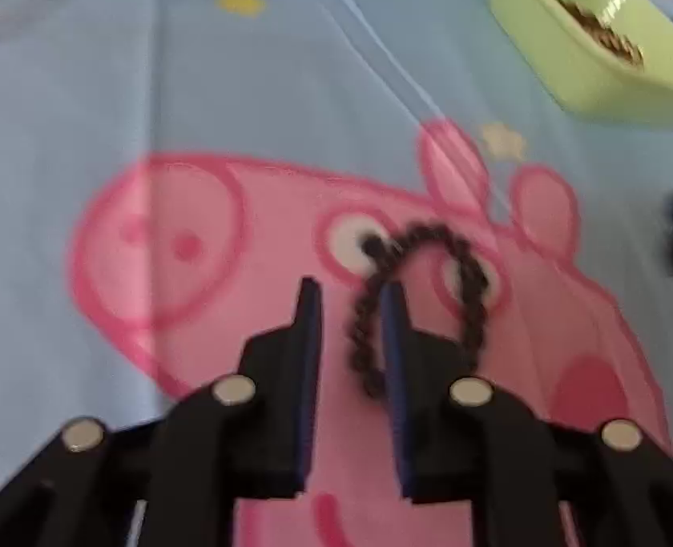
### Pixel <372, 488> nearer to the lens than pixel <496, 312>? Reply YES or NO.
YES

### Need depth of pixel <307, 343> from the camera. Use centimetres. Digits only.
9.8

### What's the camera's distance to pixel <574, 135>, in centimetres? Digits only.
25.1

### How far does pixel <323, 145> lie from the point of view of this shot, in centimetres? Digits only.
19.6

